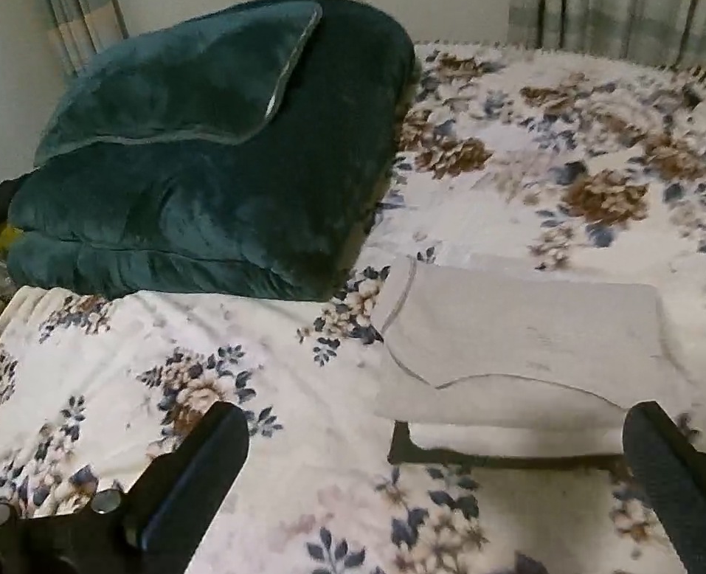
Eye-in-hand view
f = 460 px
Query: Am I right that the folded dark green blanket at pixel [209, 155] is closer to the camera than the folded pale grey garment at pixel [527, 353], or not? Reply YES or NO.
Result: NO
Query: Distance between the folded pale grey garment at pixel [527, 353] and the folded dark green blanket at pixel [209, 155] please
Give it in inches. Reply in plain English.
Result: From the folded pale grey garment at pixel [527, 353] to the folded dark green blanket at pixel [209, 155] it is 23.8in.
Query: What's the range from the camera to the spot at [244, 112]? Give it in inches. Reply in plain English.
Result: The camera sees the spot at [244, 112] at a depth of 29.8in.
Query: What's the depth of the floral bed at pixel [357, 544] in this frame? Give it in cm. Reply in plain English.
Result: Measured from the camera, the floral bed at pixel [357, 544] is 48.0cm away.
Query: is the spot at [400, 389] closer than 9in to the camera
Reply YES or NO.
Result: NO
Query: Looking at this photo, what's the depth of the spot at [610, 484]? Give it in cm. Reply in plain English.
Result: From where the picture was taken, the spot at [610, 484] is about 45.8cm away.
